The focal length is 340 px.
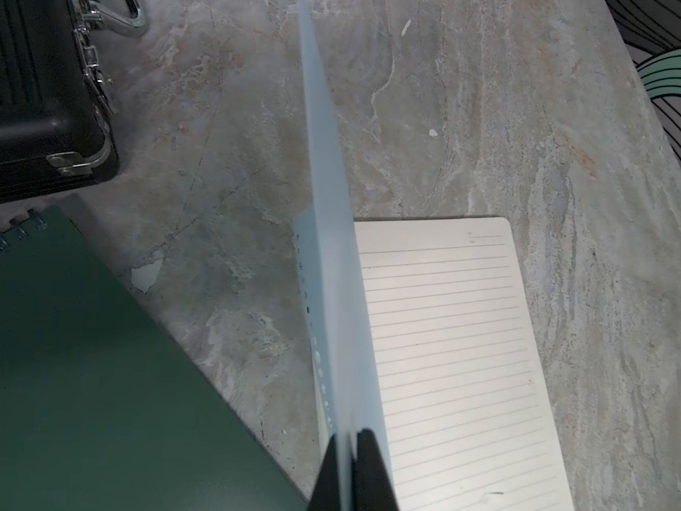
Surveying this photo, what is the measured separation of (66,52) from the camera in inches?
6.82

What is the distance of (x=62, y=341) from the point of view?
19.4 cm

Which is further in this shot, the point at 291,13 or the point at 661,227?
the point at 661,227

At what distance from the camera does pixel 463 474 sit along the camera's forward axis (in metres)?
0.236

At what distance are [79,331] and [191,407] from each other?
0.074 m

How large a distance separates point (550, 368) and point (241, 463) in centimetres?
23.9

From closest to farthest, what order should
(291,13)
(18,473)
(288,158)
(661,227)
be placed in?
(18,473) < (288,158) < (291,13) < (661,227)

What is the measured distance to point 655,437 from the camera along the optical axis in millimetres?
286

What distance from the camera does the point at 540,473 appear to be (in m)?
0.251

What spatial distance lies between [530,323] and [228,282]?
237 mm

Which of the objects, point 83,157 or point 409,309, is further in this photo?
point 409,309

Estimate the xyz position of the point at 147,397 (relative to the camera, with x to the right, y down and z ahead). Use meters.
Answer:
(-0.109, 0.075, 0.199)

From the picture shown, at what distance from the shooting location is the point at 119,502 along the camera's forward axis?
0.186m

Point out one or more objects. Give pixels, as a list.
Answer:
- blue cover [328,202]

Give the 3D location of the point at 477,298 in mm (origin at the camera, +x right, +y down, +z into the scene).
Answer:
(109, 32, 267)

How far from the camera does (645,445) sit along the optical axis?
281 millimetres

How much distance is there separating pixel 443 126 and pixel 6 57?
0.928ft

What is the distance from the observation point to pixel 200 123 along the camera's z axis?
9.54 inches
